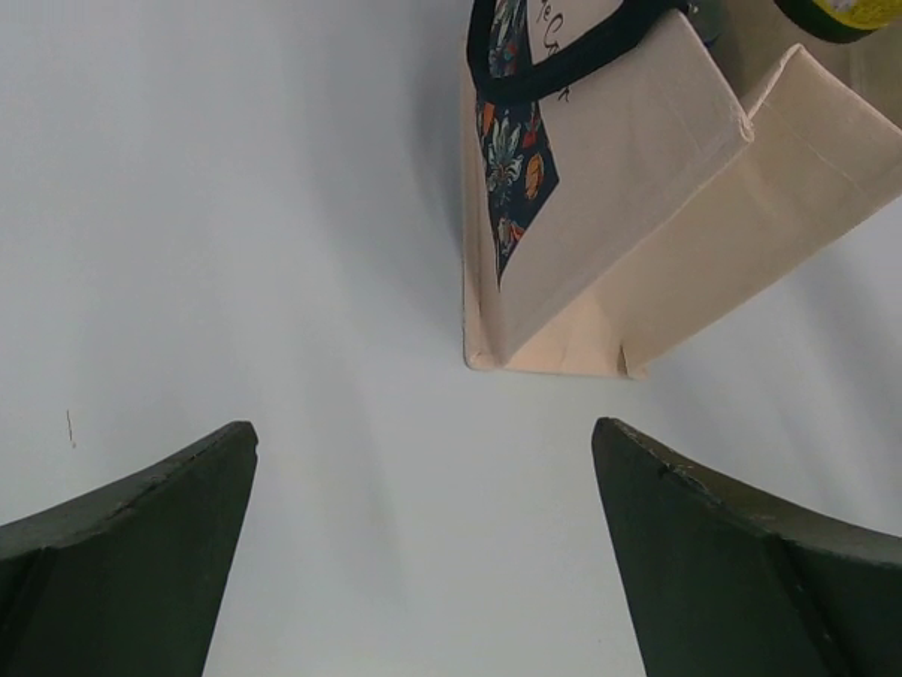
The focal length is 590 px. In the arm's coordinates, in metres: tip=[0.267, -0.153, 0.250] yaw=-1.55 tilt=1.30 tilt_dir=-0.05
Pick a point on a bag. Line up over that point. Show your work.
Bag: at (651, 178)
Spot straight below the gripper: (335, 541)
Gap right in the picture: about 0.111 m
Gap up in the picture: about 0.132 m
Picture right, in the arm's axes = (cos(yaw), sin(yaw)) = (cos(-1.55), sin(-1.55)) = (0.021, -1.000)
Picture up, in the arm's axes = (-sin(yaw), cos(yaw)) = (1.000, 0.021)
Move = gap right * picture right + gap up * picture up = 0.111 * (0.021, -1.000) + 0.132 * (1.000, 0.021) = (0.134, -0.108) m
New position = tip + move = (0.267, -0.153) + (0.134, -0.108) = (0.401, -0.261) m
Distance to move = sqrt(0.134^2 + (-0.108)^2) = 0.172 m
Lined up already (within 0.02 m)? 0.172 >= 0.02, so no
